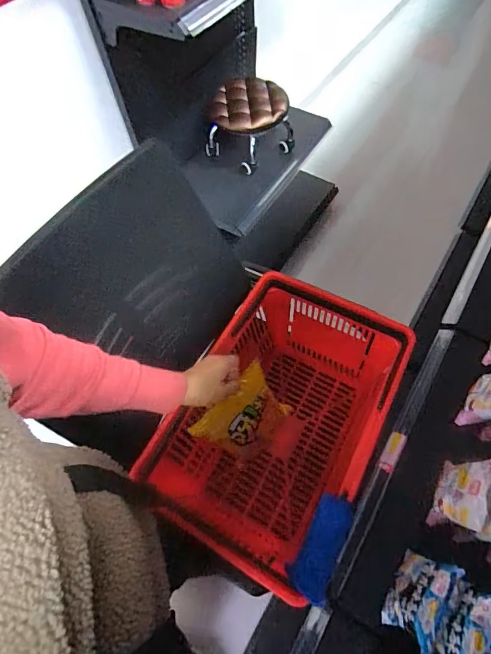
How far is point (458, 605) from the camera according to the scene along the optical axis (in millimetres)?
672

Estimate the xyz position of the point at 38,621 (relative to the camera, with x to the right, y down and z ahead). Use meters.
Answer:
(-0.104, 0.147, 0.216)

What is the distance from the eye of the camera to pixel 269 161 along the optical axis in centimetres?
129.4

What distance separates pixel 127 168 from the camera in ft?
1.933

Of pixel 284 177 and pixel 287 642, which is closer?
pixel 287 642

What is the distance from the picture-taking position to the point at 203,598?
1120mm

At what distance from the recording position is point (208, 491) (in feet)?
2.777

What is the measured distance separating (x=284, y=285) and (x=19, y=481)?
0.625m

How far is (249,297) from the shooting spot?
2.570ft

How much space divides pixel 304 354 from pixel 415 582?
0.461m

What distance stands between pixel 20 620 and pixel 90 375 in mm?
271

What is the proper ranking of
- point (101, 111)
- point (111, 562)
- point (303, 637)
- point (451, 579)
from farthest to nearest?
point (101, 111), point (303, 637), point (451, 579), point (111, 562)

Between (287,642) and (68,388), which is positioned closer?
(68,388)

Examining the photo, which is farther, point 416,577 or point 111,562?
point 416,577

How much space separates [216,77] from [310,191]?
0.581 meters

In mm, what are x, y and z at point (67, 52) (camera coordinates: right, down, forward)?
(-451, -697, 944)

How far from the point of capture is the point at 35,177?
3.917 feet

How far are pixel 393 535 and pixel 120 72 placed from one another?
1390mm

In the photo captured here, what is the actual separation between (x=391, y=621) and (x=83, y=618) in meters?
0.674

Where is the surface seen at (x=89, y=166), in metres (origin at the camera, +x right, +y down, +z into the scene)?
(-0.493, -0.512, 1.209)

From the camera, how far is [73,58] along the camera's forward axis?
0.959 metres

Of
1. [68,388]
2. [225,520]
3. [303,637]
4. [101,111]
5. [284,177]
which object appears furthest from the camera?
[284,177]

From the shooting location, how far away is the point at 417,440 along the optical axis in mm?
1033
